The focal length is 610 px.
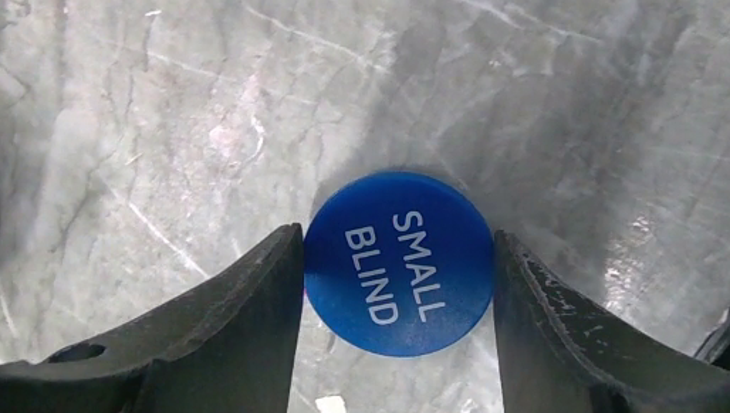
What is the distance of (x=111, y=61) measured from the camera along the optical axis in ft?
0.54

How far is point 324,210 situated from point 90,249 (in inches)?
3.04

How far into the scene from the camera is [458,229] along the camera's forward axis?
0.15 meters

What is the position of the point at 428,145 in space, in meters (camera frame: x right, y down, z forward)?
(0.016, -0.015, 0.149)

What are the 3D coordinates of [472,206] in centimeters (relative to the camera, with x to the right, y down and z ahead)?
(2.6, 0.0, 14.5)

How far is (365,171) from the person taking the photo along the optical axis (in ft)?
0.51

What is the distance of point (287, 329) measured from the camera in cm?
12.3

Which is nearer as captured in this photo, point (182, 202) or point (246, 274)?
point (246, 274)

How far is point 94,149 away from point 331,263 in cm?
7.4

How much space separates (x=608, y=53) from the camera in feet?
0.43

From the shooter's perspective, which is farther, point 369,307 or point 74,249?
point 74,249

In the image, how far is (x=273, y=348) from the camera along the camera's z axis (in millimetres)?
112

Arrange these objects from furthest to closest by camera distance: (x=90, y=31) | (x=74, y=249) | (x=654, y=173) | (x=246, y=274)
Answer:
(x=74, y=249)
(x=90, y=31)
(x=654, y=173)
(x=246, y=274)

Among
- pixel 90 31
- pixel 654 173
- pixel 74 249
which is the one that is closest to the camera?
pixel 654 173

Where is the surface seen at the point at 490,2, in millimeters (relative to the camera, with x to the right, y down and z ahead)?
(29, -47, 135)

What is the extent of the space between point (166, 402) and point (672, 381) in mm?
54

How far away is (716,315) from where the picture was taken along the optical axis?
142 millimetres

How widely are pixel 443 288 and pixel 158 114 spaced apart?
87mm

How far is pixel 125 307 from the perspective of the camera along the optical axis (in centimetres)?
18.7

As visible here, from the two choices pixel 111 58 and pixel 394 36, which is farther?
pixel 111 58

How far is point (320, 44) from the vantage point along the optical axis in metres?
0.15

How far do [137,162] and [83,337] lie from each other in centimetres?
6.0

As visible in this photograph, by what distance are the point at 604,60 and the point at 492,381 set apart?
3.46 inches
